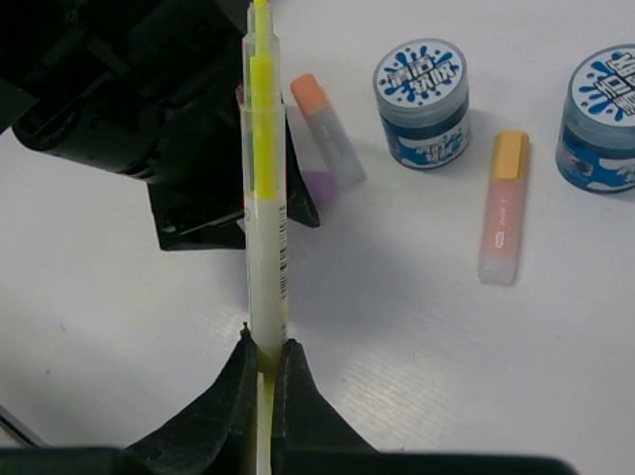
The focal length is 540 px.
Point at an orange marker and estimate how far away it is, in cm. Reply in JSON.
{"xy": [505, 201], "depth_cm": 36.9}
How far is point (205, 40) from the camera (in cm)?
21.5
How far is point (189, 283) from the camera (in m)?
0.445
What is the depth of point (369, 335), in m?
0.378
